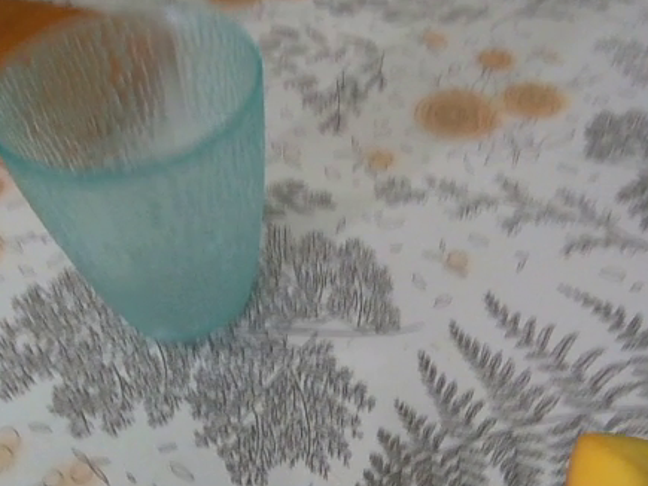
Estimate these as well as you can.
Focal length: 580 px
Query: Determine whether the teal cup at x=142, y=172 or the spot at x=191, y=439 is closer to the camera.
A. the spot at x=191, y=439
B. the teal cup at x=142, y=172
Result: B. the teal cup at x=142, y=172
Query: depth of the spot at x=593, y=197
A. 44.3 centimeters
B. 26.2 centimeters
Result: B. 26.2 centimeters
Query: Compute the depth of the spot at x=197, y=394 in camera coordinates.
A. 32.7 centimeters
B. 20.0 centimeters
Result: B. 20.0 centimeters
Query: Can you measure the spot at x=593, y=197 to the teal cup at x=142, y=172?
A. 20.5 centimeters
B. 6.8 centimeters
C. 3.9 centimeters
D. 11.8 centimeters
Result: A. 20.5 centimeters
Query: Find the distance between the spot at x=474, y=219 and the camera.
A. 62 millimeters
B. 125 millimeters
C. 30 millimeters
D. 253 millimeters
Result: D. 253 millimeters
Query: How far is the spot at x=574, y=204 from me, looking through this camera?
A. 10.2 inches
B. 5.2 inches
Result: A. 10.2 inches
